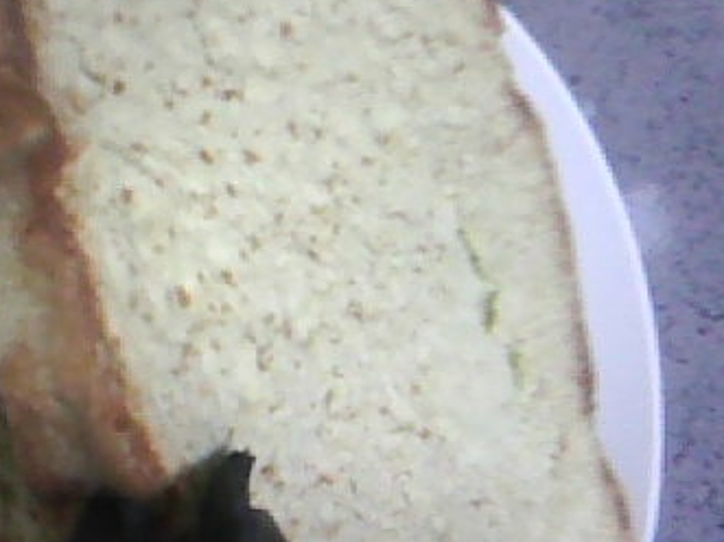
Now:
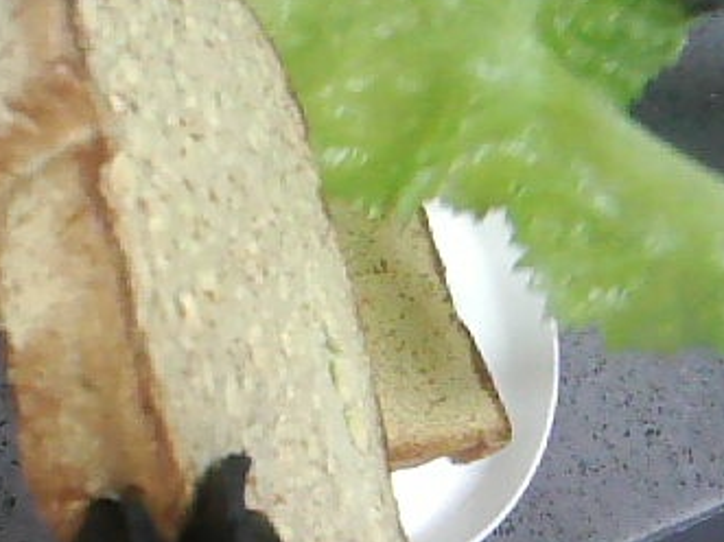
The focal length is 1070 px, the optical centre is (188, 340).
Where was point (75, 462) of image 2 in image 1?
moved
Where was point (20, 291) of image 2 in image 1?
moved
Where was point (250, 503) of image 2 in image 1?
moved
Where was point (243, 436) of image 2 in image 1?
moved
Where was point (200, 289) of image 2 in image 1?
moved
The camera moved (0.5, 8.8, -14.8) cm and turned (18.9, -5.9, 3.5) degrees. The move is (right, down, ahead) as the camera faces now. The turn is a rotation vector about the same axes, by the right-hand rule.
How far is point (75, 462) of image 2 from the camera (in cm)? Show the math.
Same point in image 1: it moved, so can't triangulate
Estimated depth ≈ 12.4 cm
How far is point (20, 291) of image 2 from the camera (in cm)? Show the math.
Same point in image 1: it moved, so can't triangulate
Estimated depth ≈ 12.6 cm
